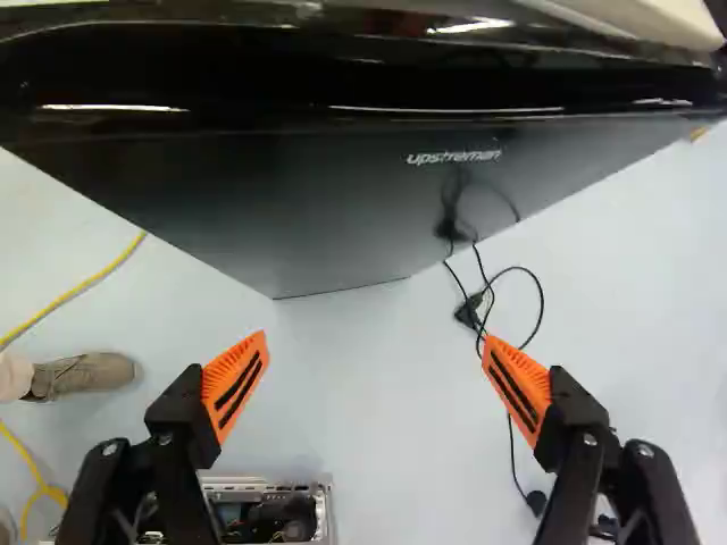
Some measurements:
> Need depth of the floor at <375, 419> from the camera.
approximately 86.4 centimetres
> i need the depth for the spot at pixel <270, 499>
approximately 69.1 centimetres
> Let me check the distance from the floor at <375, 419> to the spot at pixel <270, 514>.
approximately 35.8 centimetres
> Is the spot at pixel <412, 496> further back in the scene than the spot at pixel <558, 501>?
yes
> I'd like the distance from the camera to the spot at pixel <176, 301>.
approximately 77.2 centimetres
> Judge whether the spot at pixel <523, 495> lies more than 200 centimetres away from the camera.
no
